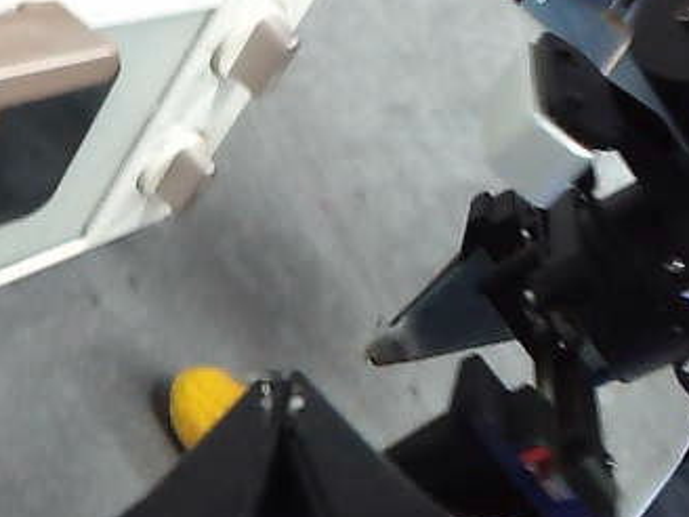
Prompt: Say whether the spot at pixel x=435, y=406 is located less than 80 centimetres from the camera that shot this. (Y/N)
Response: Y

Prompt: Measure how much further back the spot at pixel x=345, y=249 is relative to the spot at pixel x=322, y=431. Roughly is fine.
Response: approximately 47 centimetres

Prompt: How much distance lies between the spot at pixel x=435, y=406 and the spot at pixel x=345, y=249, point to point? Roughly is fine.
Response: approximately 11 centimetres

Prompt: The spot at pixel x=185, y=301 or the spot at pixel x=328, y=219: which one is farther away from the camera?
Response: the spot at pixel x=328, y=219

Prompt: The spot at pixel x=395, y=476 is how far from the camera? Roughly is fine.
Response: approximately 10 centimetres

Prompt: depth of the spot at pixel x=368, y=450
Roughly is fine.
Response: approximately 11 centimetres

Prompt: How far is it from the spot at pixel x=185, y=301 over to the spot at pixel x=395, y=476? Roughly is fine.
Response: approximately 40 centimetres

